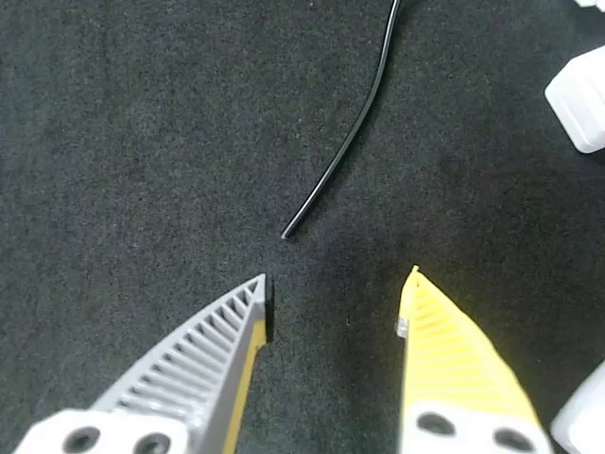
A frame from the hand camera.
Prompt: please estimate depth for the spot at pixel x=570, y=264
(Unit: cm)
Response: 14.9 centimeters

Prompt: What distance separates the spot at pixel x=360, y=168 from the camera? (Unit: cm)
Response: 16.5 centimeters

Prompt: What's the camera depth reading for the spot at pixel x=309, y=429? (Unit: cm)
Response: 15.0 centimeters

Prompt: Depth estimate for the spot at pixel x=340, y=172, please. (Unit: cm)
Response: 16.6 centimeters

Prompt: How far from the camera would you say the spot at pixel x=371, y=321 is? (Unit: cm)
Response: 15.4 centimeters

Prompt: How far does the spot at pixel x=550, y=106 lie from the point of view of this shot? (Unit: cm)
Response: 16.1 centimeters

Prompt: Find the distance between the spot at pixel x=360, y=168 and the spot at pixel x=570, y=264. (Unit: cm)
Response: 8.0 centimeters

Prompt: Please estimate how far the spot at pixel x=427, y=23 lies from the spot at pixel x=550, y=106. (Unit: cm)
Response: 5.7 centimeters

